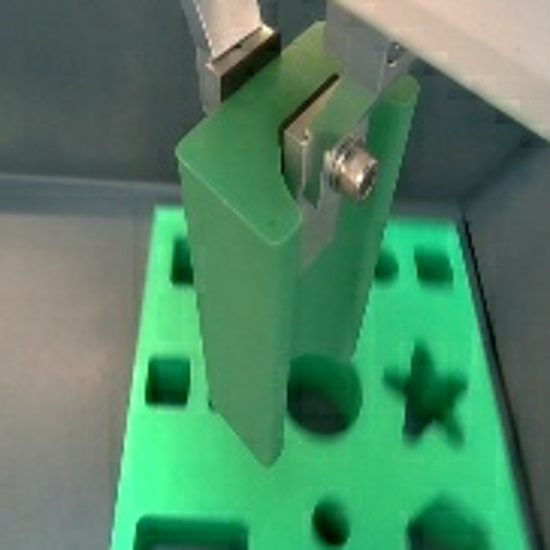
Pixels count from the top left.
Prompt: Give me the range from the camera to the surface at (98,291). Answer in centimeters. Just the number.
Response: 37.6

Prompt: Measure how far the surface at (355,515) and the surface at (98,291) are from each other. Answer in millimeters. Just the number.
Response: 239

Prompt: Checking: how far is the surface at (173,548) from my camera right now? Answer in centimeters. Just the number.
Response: 28.5

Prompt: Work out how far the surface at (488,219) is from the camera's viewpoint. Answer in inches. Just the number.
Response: 16.8

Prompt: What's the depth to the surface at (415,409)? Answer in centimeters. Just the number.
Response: 34.1

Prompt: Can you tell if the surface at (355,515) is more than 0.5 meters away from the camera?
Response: No.

